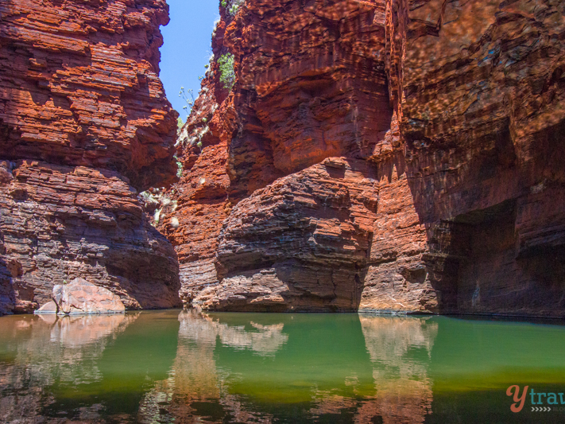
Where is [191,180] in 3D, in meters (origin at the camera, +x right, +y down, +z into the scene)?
(-5.39, -1.89, 26.63)

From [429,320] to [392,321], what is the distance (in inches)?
38.4

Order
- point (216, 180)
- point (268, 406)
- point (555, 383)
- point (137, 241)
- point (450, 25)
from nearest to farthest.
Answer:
1. point (268, 406)
2. point (555, 383)
3. point (450, 25)
4. point (137, 241)
5. point (216, 180)

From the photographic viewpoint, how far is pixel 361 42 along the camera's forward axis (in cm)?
1645

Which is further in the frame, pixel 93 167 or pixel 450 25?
pixel 93 167

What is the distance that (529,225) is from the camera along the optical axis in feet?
32.2

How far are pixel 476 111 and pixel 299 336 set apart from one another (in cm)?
732

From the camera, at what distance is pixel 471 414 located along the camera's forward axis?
8.03ft

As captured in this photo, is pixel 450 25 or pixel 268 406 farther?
pixel 450 25

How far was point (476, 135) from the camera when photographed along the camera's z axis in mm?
10958

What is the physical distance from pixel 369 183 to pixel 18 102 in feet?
39.7

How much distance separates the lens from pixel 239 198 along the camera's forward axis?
22210mm

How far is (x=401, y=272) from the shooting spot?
43.0 ft

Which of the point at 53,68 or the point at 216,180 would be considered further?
the point at 216,180

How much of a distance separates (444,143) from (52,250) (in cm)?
1168

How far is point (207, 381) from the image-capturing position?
3261 millimetres

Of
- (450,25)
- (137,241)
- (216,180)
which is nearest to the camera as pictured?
(450,25)

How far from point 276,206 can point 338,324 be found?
7.01m

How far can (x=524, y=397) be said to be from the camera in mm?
2804

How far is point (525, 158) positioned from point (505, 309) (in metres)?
3.57

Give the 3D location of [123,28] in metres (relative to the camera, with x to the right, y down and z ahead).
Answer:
(-6.06, -7.00, 17.07)

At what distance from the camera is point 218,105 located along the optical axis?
27.7m

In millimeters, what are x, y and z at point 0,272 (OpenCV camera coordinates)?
(-7088, 1518, 11227)
